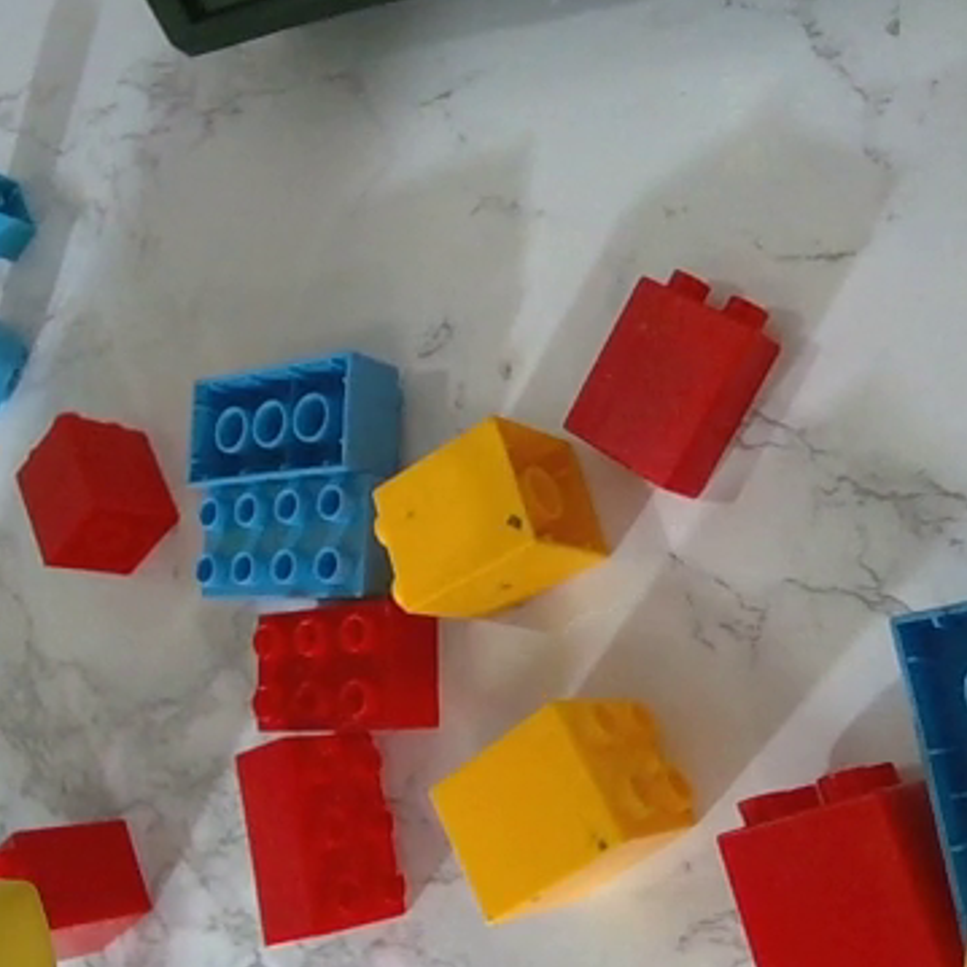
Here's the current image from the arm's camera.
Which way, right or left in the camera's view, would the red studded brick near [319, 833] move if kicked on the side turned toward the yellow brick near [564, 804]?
left
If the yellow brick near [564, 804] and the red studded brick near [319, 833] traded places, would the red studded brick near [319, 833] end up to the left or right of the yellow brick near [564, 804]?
right
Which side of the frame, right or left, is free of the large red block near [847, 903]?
left
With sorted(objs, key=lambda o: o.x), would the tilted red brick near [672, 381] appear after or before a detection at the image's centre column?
after
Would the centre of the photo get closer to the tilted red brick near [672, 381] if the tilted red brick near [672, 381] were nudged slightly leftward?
yes
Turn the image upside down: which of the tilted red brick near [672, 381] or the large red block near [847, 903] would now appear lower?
the tilted red brick
